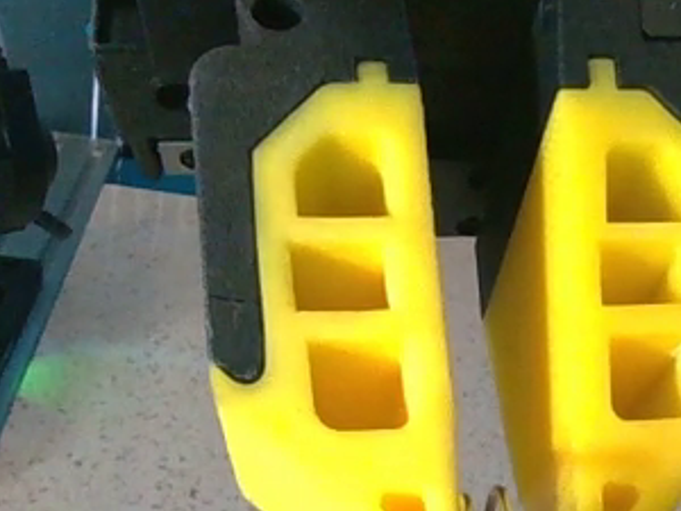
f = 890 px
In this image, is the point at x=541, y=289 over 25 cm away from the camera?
No

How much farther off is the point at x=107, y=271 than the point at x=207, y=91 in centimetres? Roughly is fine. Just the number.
46

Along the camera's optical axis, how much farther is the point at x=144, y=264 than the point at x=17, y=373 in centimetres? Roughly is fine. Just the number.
12

